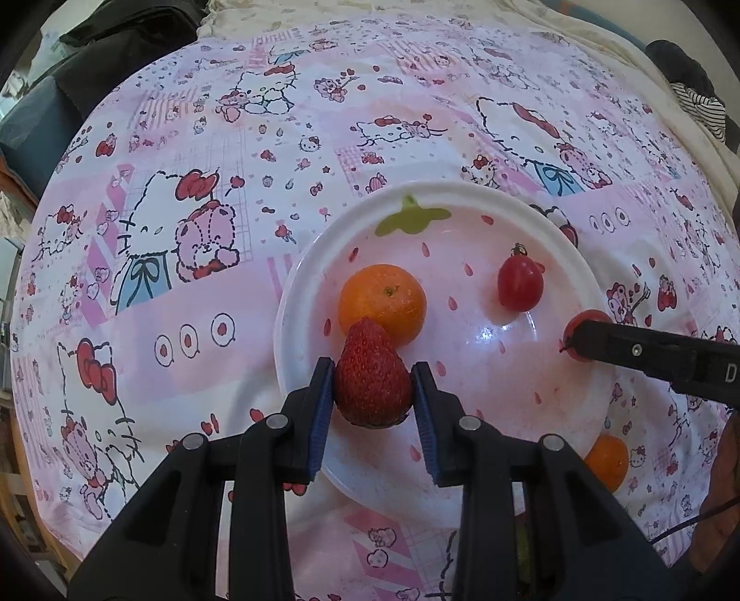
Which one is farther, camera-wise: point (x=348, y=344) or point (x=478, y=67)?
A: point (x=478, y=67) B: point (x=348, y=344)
A
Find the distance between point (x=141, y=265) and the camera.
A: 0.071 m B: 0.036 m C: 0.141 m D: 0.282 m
C
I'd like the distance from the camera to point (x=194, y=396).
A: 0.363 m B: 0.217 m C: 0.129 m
C
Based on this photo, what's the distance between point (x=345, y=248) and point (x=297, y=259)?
0.028 m.
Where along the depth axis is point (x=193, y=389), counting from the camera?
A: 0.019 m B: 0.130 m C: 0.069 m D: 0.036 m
B
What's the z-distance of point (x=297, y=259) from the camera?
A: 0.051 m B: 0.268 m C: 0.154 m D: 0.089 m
C
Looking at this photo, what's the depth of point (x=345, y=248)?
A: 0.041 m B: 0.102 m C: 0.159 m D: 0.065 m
C
